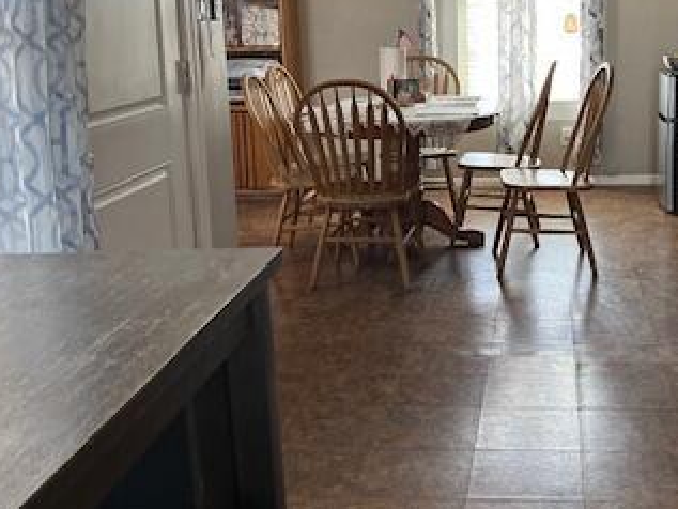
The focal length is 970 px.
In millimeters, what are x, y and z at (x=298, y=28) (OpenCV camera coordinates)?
(-264, -1480, 6320)

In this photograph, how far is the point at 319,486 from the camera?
97.3 inches

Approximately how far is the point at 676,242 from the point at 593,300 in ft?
3.49

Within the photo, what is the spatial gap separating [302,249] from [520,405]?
2.18m

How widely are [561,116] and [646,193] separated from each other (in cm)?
76

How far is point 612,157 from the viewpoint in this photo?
239 inches

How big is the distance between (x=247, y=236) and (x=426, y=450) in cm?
291

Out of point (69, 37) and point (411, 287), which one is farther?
point (411, 287)

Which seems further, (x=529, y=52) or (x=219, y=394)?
(x=529, y=52)

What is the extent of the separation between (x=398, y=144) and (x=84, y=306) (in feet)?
9.59

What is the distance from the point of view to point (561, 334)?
3.44m

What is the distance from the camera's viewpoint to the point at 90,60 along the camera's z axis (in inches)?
98.3

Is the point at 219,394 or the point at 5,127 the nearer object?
the point at 219,394

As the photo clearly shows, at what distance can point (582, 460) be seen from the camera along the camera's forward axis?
2.49 metres

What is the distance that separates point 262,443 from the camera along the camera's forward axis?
1.28 meters

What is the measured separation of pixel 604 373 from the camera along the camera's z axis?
3057mm

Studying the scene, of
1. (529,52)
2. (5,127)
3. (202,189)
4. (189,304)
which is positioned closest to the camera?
(189,304)

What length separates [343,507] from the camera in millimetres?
2359

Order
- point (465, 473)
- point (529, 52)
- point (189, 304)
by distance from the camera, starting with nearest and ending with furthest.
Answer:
point (189, 304) → point (465, 473) → point (529, 52)

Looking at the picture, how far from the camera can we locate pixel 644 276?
4.08m

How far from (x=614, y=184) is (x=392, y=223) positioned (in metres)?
2.36

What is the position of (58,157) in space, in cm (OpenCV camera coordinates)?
(-60, -21, 215)

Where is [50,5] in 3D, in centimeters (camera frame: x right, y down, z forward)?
(-61, -53, 210)
